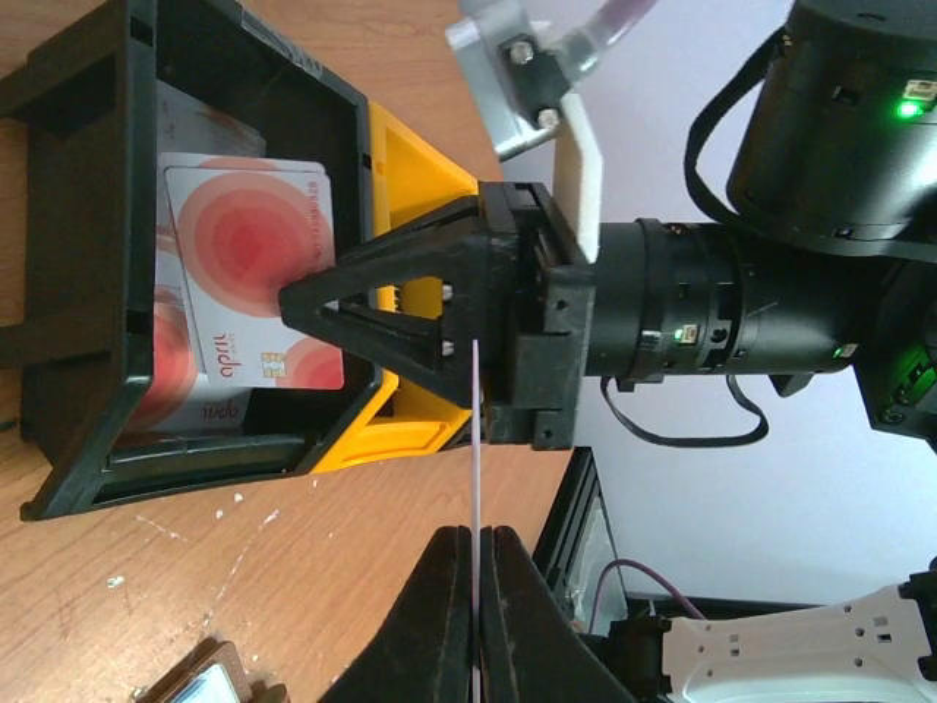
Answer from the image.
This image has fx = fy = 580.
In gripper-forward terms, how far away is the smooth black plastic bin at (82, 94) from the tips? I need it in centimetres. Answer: Close to 12.9cm.
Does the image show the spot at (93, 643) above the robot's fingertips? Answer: No.
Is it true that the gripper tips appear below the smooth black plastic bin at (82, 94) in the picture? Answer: Yes.
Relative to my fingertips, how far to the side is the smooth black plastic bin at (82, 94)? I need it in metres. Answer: Approximately 0.127m left.
